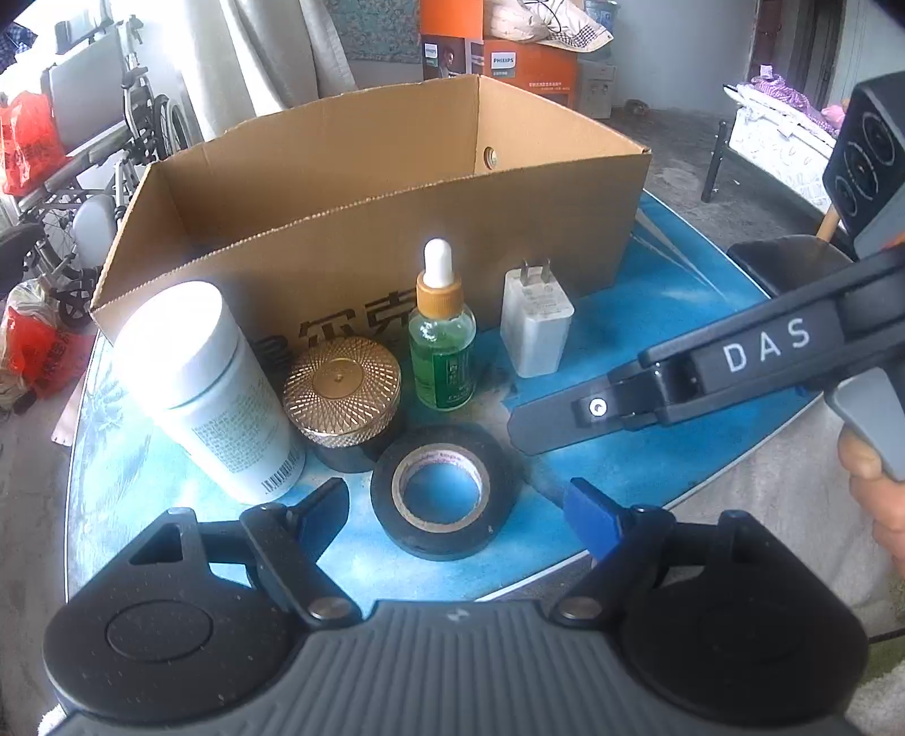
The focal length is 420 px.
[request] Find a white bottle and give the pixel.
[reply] column 207, row 390
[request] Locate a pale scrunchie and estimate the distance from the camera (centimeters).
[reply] not visible
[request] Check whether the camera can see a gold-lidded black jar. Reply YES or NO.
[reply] YES
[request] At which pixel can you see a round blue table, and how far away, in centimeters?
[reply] column 668, row 295, 30.2 cm
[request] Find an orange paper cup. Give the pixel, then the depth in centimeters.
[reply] no orange paper cup in this image
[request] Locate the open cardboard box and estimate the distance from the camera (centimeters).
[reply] column 395, row 221, 18.5 cm
